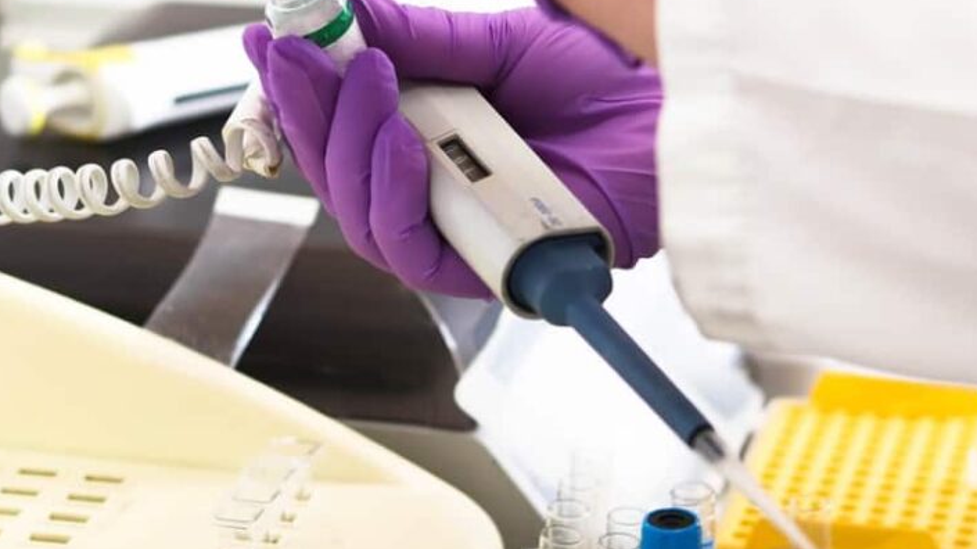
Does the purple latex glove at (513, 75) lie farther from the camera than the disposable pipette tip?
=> Yes.
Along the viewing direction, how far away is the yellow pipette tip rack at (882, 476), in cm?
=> 104.9
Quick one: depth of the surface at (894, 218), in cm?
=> 78.6
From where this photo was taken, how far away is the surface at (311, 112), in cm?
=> 92.4
